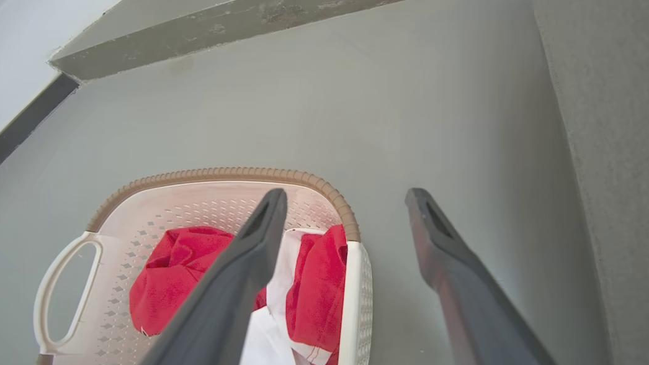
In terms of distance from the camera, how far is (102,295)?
30.6 centimetres

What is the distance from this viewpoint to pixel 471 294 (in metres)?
0.07

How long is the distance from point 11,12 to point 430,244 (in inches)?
36.03

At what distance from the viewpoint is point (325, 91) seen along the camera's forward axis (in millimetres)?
456

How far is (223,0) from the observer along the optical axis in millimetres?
522

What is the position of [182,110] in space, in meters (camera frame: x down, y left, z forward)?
(-0.133, 0.262, 0.565)

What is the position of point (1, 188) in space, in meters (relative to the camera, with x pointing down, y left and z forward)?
(0.014, 0.752, 0.701)

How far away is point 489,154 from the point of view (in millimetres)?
332

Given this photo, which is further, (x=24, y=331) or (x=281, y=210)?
(x=24, y=331)

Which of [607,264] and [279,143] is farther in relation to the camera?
[279,143]

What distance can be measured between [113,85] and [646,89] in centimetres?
86.4

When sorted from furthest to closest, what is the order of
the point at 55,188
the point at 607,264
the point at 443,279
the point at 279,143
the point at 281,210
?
the point at 55,188 → the point at 279,143 → the point at 607,264 → the point at 281,210 → the point at 443,279

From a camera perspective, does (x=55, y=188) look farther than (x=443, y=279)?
Yes

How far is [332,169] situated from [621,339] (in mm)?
305

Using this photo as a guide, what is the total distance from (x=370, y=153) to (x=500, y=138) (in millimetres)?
151

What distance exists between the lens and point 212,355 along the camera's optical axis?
60mm

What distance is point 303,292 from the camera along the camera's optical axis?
0.895 feet

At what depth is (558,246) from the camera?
0.28 m

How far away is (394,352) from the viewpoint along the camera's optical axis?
29.3 centimetres

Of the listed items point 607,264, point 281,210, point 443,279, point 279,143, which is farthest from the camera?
point 279,143

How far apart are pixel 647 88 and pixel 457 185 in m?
0.21

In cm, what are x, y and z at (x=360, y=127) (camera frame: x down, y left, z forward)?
(-7.5, -5.0, 40.8)

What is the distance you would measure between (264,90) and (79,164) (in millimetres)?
429
